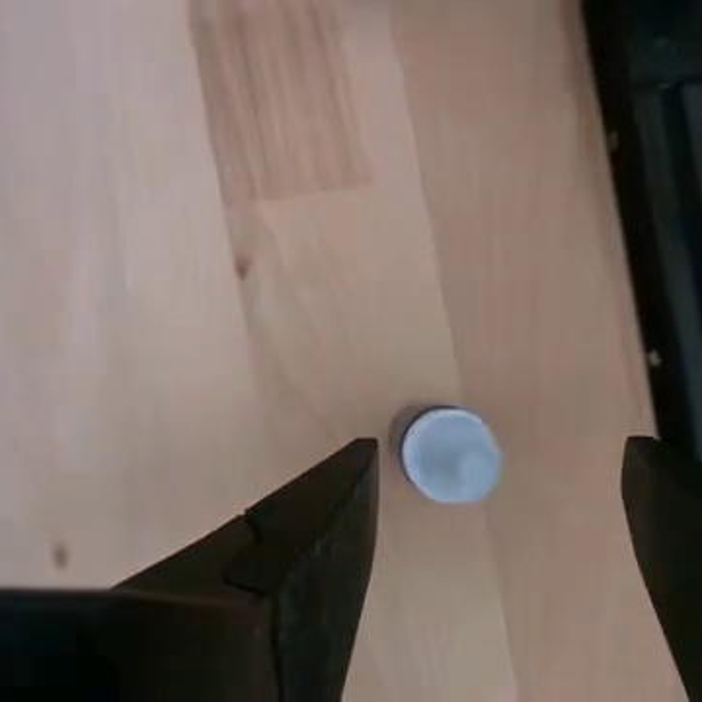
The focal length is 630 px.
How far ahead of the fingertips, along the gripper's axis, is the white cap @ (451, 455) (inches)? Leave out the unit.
1.0
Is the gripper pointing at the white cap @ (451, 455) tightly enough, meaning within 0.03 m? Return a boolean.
True
